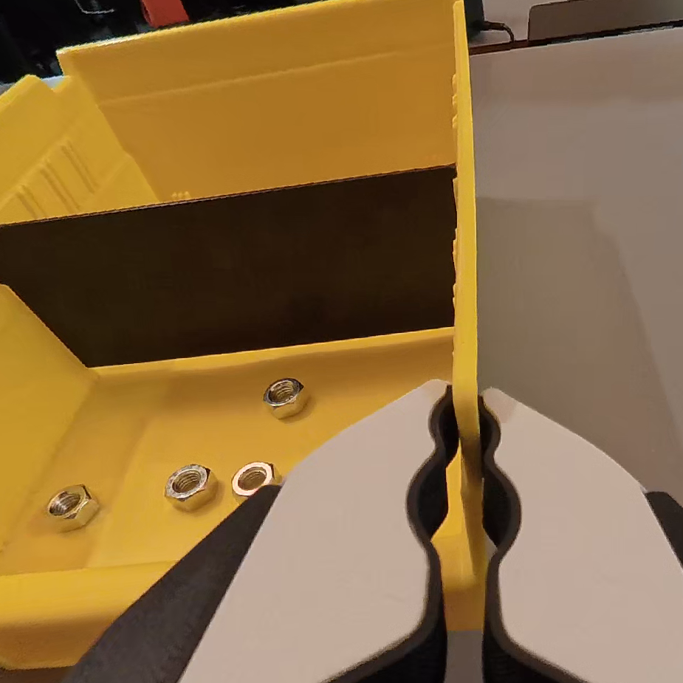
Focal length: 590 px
**How far off is the yellow bin at (265,111) from whoever took this picture? I need it in inches. Number only.**
14.5

**How far apart, point to point, are the black divider at (227,263) and pixel (249,78)? I need it in inches. Number only.**
5.6

**From this vantage point, how far off is the black divider at (227,263)? I need it in inches. Number only.**
10.5

**Checking: how far is pixel (142,415) from my camera right now? I need it in inches. Number only.**
11.5

**what is distance of pixel (524,557) to the camera
I need it in inches. Number only.**
2.9

**Depth-wise, which is further back, pixel (64,594) or pixel (249,78)?**
pixel (249,78)

